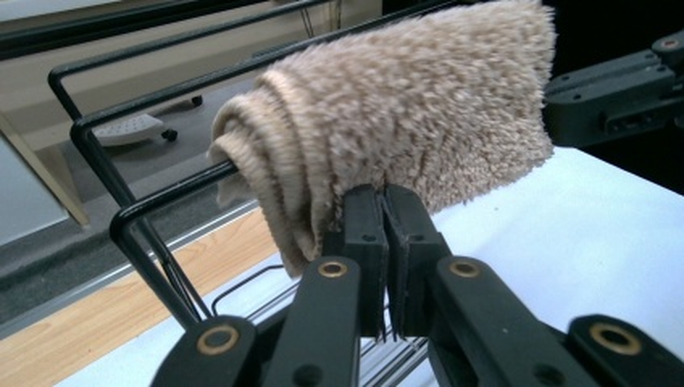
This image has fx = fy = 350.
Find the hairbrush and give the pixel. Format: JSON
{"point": null}
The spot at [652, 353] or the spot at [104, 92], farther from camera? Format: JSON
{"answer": "spot at [104, 92]"}
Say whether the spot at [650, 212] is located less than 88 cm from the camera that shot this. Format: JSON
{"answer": true}
